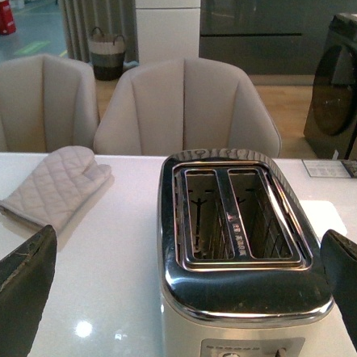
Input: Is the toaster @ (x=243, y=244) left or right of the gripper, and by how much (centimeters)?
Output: 6.9 cm to the right.
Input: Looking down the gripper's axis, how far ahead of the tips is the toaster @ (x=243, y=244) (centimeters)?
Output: Around 15.0 cm.
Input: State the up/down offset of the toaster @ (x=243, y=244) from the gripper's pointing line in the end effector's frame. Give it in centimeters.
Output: 14.5 cm down.
